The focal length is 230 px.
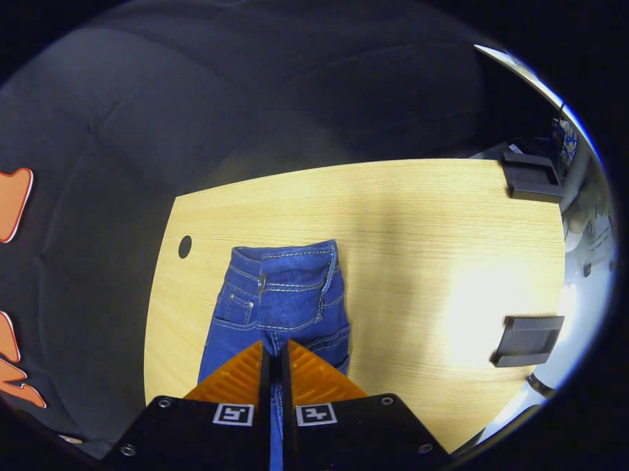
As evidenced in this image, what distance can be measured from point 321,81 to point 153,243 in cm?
69.6

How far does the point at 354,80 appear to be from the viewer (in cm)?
50.9

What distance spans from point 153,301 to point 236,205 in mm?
392

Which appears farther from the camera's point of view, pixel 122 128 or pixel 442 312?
pixel 122 128

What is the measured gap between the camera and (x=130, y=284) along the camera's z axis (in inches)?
17.67

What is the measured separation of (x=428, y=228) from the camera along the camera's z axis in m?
0.224

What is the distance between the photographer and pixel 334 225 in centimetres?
28.4

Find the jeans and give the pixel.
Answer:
(280, 299)

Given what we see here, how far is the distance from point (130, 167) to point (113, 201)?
11.3cm

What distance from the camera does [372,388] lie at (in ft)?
0.615

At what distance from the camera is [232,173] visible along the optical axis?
26.29 inches

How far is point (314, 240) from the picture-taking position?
0.955 ft

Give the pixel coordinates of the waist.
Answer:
(287,255)

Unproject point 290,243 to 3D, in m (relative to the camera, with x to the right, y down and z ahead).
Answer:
(-0.031, 0.012, 0.308)

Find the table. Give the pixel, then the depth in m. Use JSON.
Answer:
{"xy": [419, 221], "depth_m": 0.231}

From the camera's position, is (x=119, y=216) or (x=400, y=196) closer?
(x=400, y=196)

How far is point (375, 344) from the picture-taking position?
0.209 metres

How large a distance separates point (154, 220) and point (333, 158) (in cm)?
65.0

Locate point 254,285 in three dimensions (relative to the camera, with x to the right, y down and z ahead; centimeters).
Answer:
(-7.9, 7.7, 29.5)

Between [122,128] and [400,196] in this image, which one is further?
[122,128]
